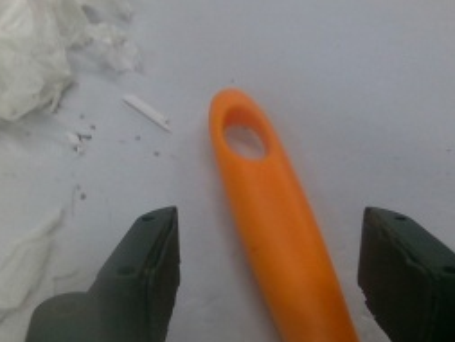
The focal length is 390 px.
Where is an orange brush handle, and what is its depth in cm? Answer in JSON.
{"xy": [283, 243], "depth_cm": 9.6}
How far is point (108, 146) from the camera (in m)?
0.147
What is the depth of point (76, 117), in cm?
15.3
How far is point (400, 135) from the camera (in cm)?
15.9
